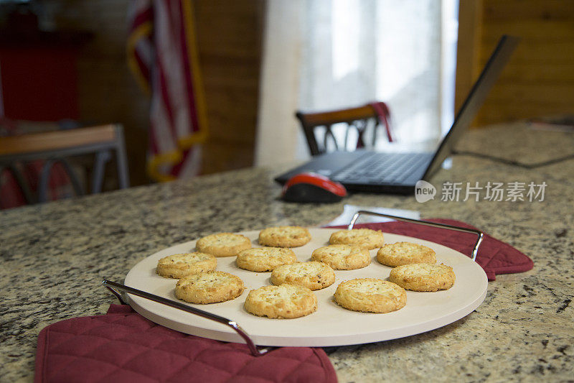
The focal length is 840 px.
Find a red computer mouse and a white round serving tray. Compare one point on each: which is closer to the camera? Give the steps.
Red computer mouse: pixel (312, 189), depth ≈ 125.6 cm
White round serving tray: pixel (326, 315), depth ≈ 77.9 cm
Depths: 77.9 < 125.6
Closer: white round serving tray
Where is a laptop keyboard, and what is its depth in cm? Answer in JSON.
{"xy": [381, 168], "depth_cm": 144.1}
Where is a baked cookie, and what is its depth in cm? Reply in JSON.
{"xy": [370, 295], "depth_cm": 78.2}
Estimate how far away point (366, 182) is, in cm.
132.8
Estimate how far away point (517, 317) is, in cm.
81.9
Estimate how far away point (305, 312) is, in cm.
77.3
